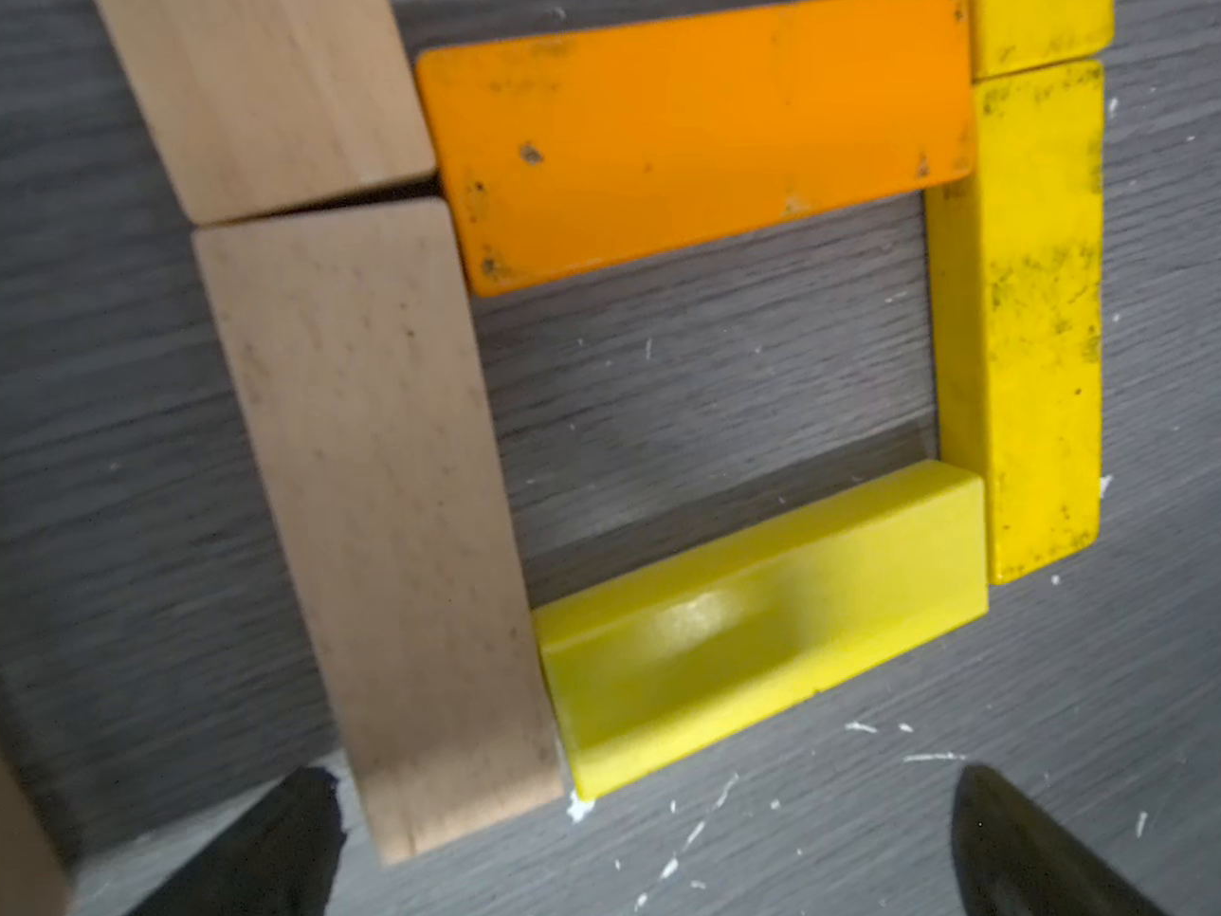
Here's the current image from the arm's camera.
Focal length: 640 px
<question>Is the tan plank at (337, 293) small enough across to fit a 45 mm opening?
A) Yes B) No</question>
<answer>A) Yes</answer>
<question>Tell me how wide the yellow block at (697, 645) is.
A) 68 mm B) 31 mm</question>
<answer>B) 31 mm</answer>
<question>Compute the depth of the orange block at (621, 143) in camera coordinates.
A) 88 mm B) 58 mm C) 26 mm D) 39 mm</question>
<answer>A) 88 mm</answer>
<question>How long does the tan plank at (337, 293) measure from end to end?
A) 88 mm B) 144 mm</question>
<answer>A) 88 mm</answer>
<question>Guess how far the tan plank at (337, 293) is from the lens.
A) 78 mm B) 41 mm C) 151 mm D) 292 mm</question>
<answer>A) 78 mm</answer>
<question>For this image, determine the depth of the yellow block at (697, 645).
A) 23 mm B) 108 mm C) 50 mm D) 236 mm</question>
<answer>B) 108 mm</answer>
